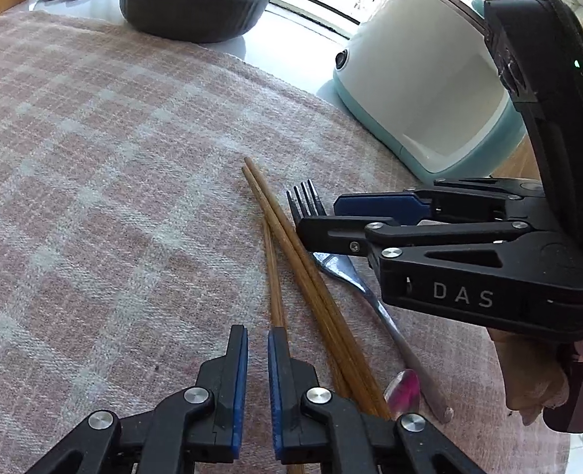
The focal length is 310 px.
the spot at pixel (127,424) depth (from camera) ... 6.2 centimetres
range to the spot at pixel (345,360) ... 14.1 centimetres
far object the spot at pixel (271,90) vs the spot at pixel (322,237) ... the spot at pixel (271,90)
